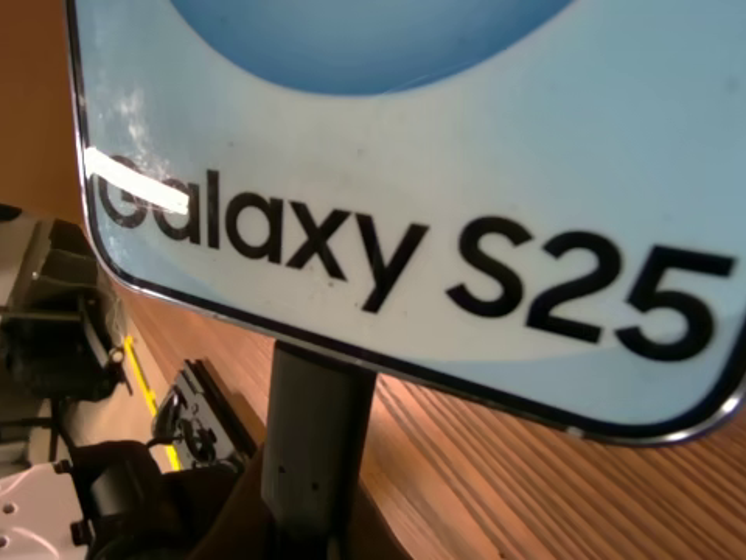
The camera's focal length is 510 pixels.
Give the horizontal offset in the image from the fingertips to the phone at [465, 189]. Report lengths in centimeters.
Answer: right 1.4cm
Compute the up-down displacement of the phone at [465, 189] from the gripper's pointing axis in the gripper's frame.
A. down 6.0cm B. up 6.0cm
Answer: B
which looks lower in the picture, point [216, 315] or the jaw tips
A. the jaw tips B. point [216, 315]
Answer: A
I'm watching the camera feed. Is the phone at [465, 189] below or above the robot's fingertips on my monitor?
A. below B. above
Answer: B
